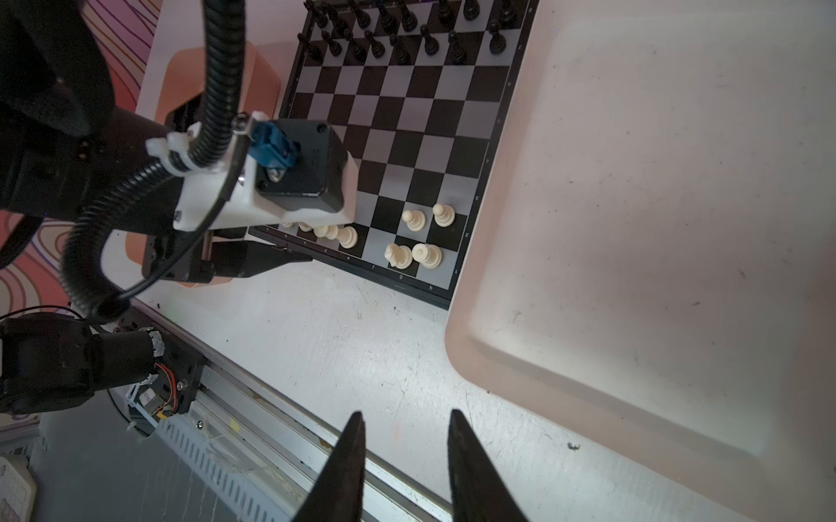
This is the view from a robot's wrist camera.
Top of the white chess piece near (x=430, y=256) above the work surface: 1.9 in.
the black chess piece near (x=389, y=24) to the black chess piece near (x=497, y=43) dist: 4.3 in.
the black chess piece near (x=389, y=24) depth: 10.6 in.
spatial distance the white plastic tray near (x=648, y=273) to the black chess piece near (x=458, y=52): 8.1 in.
